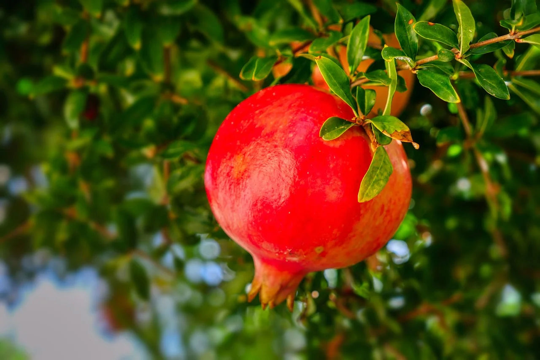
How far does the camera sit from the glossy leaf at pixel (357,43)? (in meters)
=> 0.338
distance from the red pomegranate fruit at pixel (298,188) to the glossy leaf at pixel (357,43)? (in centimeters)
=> 8.0
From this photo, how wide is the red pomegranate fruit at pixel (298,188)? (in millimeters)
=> 84
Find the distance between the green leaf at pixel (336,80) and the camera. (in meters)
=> 0.313
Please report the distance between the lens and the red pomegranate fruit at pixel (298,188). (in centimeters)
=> 30.5
